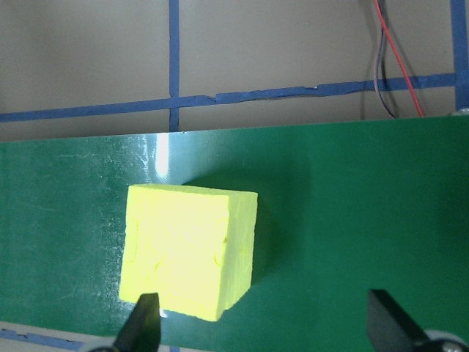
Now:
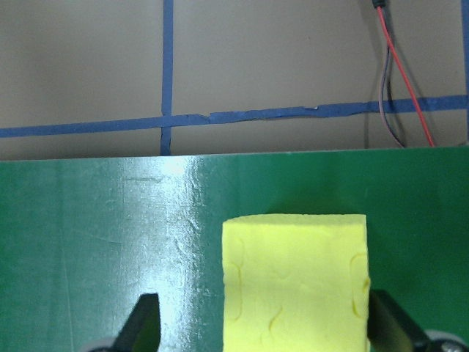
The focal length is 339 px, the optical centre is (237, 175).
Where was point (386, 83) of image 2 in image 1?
[380, 63]
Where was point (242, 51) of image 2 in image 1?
[246, 35]
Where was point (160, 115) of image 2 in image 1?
[168, 97]
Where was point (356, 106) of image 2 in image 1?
[353, 85]
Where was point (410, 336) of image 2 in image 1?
on the gripper
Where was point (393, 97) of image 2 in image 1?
[387, 76]
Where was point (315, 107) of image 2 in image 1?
[315, 86]
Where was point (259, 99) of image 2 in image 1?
[262, 80]
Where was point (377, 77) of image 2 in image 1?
[372, 57]
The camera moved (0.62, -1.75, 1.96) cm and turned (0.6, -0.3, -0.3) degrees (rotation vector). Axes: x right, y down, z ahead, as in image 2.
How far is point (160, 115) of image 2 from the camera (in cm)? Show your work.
In image 1: (168, 97)
Lens distortion: small
With the camera's turn undone = (168, 97) rotated by (-0.6, 0.3, 0.3) degrees = (170, 100)
Disparity in y = 100 − 115 = -15 px
Pixels from centre = 100 − 175 = -75 px
Depth = (focal length × move down − pixels from centre × move ahead) ÷ disparity = (339 × (-1.75) − (-75) × 1.96) ÷ (-15) = (-593.25 − (-147)) ÷ (-15) = -446.25 ÷ (-15) = 29.8 cm
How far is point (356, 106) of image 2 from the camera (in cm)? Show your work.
In image 1: (353, 85)
Lens distortion: small
With the camera's turn undone = (353, 85) rotated by (-0.6, 0.3, 0.3) degrees = (355, 89)
Disparity in y = 89 − 106 = -17 px
Pixels from centre = 89 − 175 = -86 px
Depth = (focal length × move down − pixels from centre × move ahead) ÷ disparity = (339 × (-1.75) − (-86) × 1.96) ÷ (-17) = (-593.25 − (-168.56)) ÷ (-17) = -424.69 ÷ (-17) = 25.0 cm
